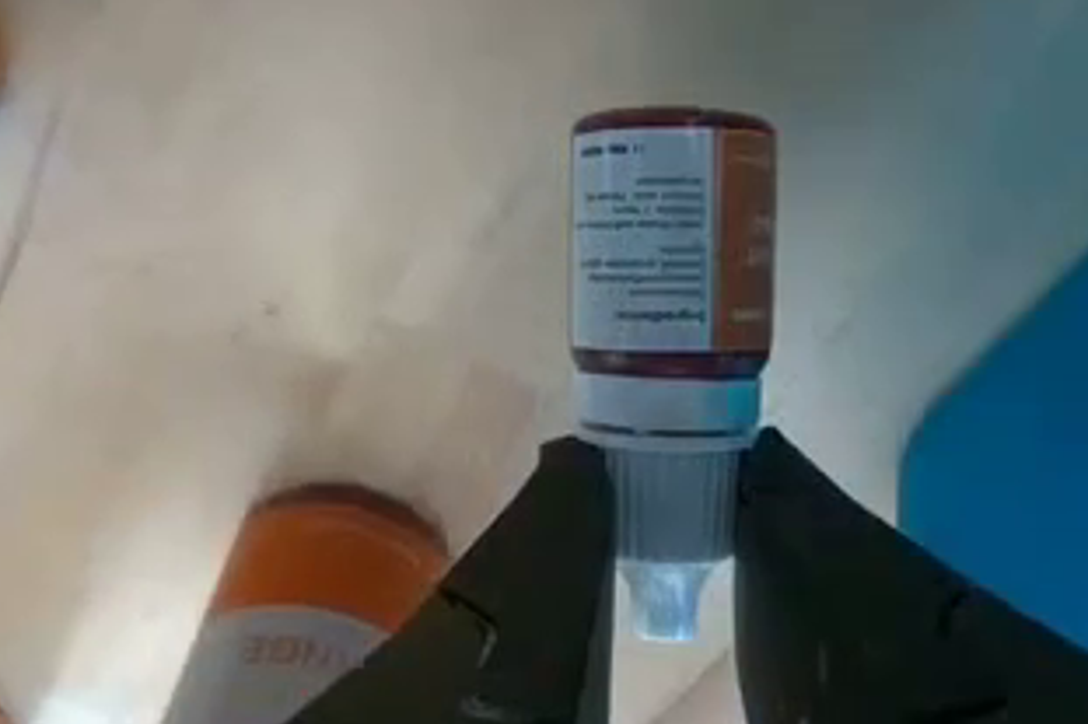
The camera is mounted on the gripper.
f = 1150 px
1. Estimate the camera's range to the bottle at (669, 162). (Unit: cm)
9.7cm from the camera.
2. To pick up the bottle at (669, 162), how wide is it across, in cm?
Approximately 1.6cm.
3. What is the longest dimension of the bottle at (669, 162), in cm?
About 4.7cm.
